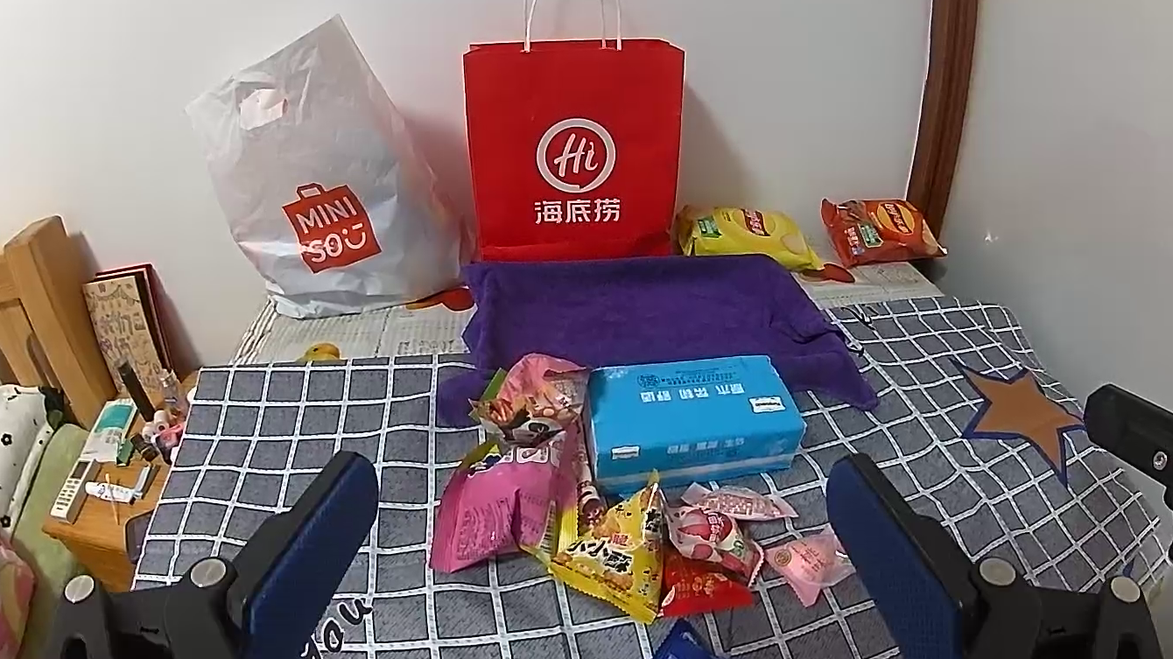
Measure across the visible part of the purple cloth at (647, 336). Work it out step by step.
True span ≈ 35.6 cm
Edge pixels: (467, 344), (837, 329)
Apparent span = √((837 - 467)² + (344 - 329)²) = 370 px
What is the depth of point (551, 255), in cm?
61.9
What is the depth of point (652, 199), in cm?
59.9
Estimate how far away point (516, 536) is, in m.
0.32
